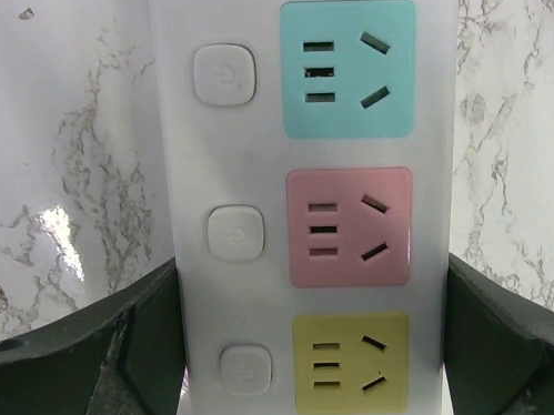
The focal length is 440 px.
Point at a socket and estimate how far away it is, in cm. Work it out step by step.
Pixel: (351, 355)
Endpoints: (295, 363), (408, 363)
Apparent size = 408 - 295 = 113 px
Actual size ~ 3.3 cm
Distance = focal length * actual size / apparent size = 440 * 3.3 / 113 = 12.8 cm
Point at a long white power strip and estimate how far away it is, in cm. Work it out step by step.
Pixel: (306, 56)
Endpoints: (172, 208), (449, 208)
Apparent size = 449 - 172 = 277 px
Actual size ~ 7.5 cm
Distance = focal length * actual size / apparent size = 440 * 7.5 / 277 = 11.9 cm
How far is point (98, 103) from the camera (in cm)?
13.4
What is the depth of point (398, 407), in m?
0.129
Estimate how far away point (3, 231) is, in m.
0.132
